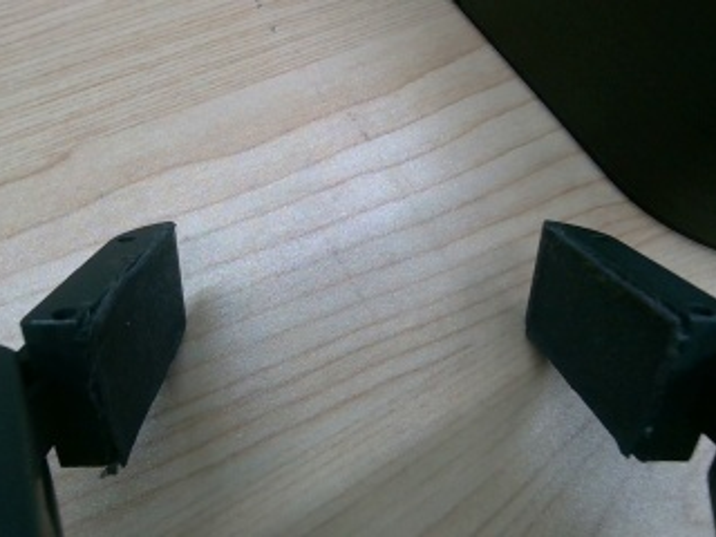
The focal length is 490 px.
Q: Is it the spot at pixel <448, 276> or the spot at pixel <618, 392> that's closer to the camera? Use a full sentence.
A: Between the spot at pixel <448, 276> and the spot at pixel <618, 392>, the one that comes first in depth is the spot at pixel <618, 392>.
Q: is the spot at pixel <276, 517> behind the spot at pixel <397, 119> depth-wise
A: no
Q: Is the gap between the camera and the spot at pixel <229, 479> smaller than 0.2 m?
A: yes
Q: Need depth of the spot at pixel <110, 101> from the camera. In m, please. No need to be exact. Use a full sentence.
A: Seen from the camera, the spot at pixel <110, 101> lies at a depth of 0.12 m.
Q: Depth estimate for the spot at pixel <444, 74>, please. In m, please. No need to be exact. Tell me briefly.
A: The depth of the spot at pixel <444, 74> is 0.13 m.
